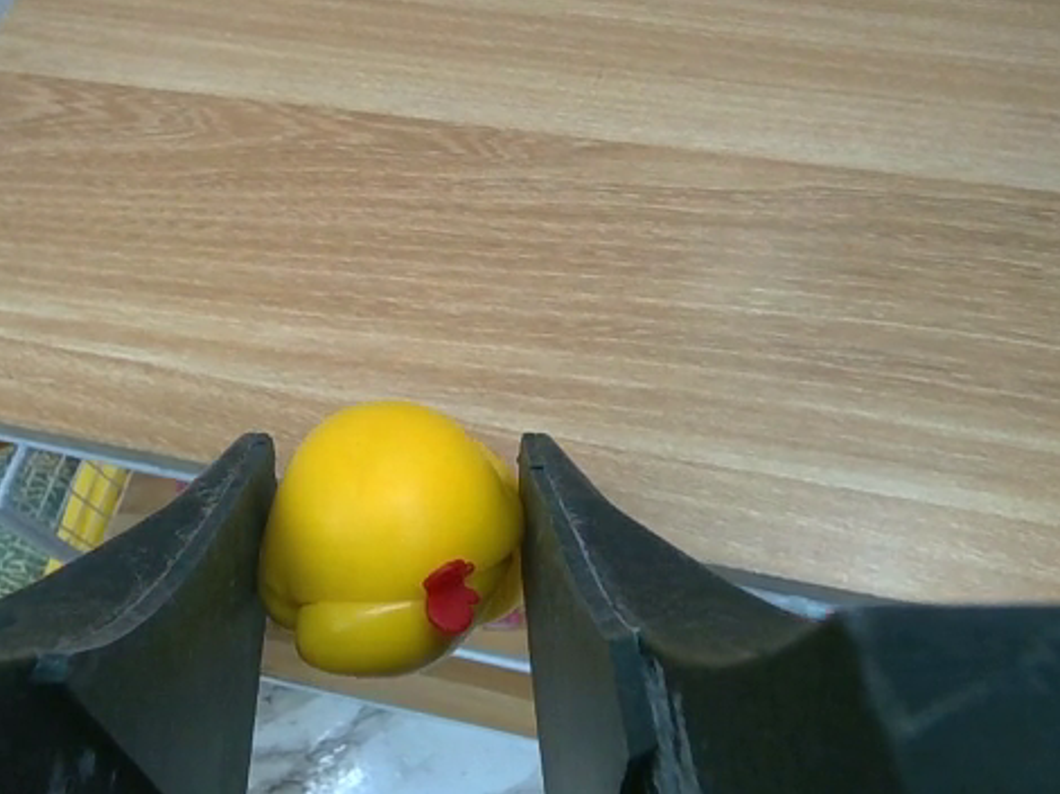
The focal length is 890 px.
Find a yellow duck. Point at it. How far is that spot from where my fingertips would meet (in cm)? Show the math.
Where the fingertips would meet: at (398, 455), depth ≈ 14.9 cm
Yellow duck: at (395, 519), depth ≈ 12.0 cm
Forward = object depth − fingertip depth = 12.0 − 14.9 = -2.9 cm
Right of the fingertips ≈ 0.1 cm
Down from the fingertips ≈ 0.5 cm
Distance = √(forward² + right² + down²) = √((-2.9)² + 0.1² + 0.5²) = 2.9 cm
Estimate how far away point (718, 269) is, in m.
0.18
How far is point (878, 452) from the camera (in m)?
0.16
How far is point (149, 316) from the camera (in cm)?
19.1
